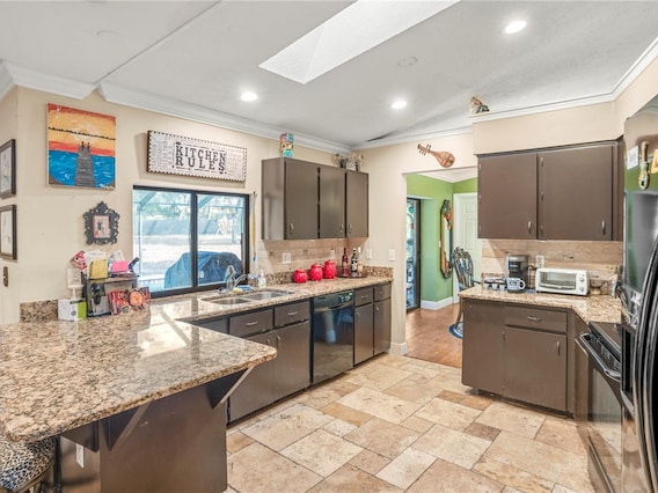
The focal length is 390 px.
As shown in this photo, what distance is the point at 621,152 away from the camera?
10.6 feet

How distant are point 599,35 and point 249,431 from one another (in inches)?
148

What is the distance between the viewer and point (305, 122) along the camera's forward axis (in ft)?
13.3

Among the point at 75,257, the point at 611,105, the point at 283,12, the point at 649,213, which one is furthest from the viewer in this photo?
the point at 611,105

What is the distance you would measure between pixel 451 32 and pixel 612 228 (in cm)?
206

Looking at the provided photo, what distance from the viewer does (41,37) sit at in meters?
2.15

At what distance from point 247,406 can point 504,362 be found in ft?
7.25

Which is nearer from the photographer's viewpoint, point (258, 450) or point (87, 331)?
point (87, 331)

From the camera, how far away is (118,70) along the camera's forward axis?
2623 mm

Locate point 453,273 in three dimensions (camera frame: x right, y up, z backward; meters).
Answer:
(2.49, -0.55, -7.91)

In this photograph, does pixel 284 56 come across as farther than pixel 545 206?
No

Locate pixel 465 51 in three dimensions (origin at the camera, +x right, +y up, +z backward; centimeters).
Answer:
(102, 147, -297)

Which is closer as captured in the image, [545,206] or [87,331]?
[87,331]

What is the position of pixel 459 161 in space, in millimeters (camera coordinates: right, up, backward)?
(1411, 924, -4284)

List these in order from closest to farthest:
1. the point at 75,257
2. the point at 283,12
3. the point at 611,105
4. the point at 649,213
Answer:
the point at 649,213
the point at 283,12
the point at 75,257
the point at 611,105

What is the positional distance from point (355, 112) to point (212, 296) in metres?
2.26

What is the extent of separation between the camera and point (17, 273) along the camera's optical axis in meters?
2.50

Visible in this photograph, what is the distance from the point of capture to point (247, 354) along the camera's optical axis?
1805 millimetres

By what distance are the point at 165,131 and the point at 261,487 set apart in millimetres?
2721

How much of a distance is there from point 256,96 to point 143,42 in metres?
1.13

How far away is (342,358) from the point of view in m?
4.07

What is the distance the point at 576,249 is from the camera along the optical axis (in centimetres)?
370

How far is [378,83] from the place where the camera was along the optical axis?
340 cm
